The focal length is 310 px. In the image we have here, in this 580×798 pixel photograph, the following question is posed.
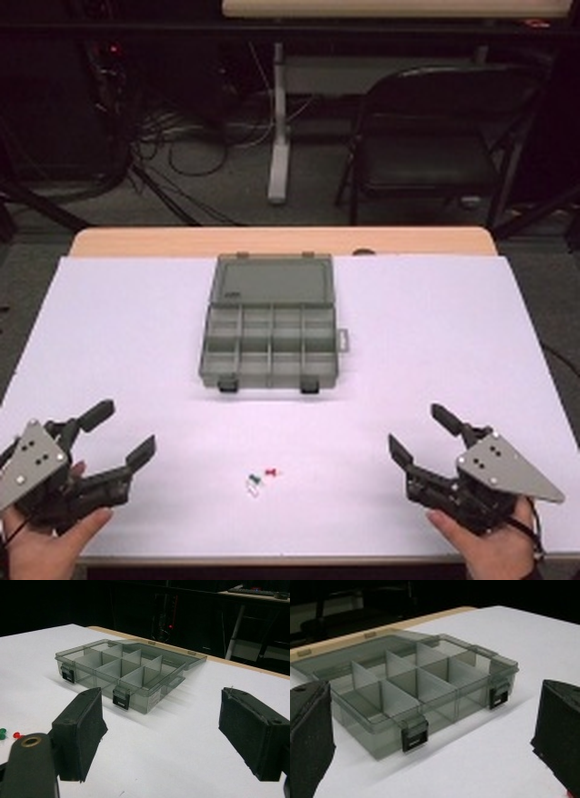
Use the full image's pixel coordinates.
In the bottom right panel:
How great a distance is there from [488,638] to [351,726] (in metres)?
0.34

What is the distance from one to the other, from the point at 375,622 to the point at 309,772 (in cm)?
110.3

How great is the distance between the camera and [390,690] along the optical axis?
31.4cm

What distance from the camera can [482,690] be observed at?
0.34 metres

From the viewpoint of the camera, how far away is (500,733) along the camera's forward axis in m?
0.32

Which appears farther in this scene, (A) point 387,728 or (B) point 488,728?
(B) point 488,728

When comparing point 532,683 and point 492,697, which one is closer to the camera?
point 492,697

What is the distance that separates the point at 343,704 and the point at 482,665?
193mm

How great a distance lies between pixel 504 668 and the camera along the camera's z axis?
35.3 cm

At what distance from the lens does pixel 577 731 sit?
0.290 ft

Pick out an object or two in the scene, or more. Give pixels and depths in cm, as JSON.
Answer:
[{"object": "box", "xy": [413, 683], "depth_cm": 35.3}]

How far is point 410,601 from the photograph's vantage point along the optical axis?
3.903 ft

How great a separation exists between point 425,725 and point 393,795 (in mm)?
70

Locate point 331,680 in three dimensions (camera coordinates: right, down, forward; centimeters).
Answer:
(-11.9, -1.0, 35.1)

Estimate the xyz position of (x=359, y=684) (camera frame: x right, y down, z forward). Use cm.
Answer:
(-8.8, -0.5, 36.3)

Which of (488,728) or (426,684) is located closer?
(488,728)

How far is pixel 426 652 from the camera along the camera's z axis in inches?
16.03

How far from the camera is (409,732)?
272 millimetres
